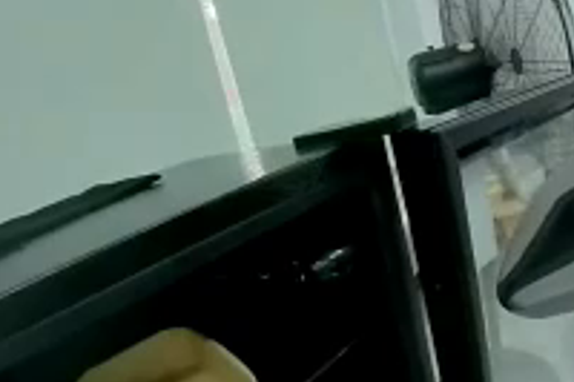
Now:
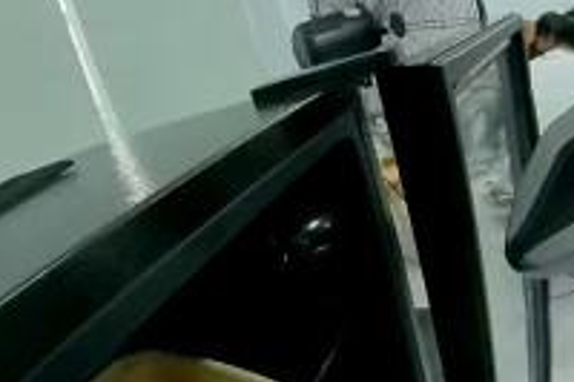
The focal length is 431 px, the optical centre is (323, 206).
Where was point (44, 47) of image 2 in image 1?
[189, 58]
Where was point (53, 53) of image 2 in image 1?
[196, 64]
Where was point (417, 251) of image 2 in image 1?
[420, 284]
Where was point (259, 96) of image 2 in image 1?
[299, 142]
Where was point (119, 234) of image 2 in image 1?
[125, 241]
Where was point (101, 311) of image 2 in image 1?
[105, 285]
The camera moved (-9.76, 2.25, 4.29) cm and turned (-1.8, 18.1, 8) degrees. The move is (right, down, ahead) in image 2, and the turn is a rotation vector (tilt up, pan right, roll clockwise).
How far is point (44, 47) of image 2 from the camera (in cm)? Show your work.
Match in image 1: (189, 58)
Lens distortion: too large to triangulate
Estimated depth ~ 101.7 cm
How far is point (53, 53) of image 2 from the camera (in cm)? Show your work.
Match in image 1: (196, 64)
Lens distortion: too large to triangulate
Estimated depth ~ 104.6 cm
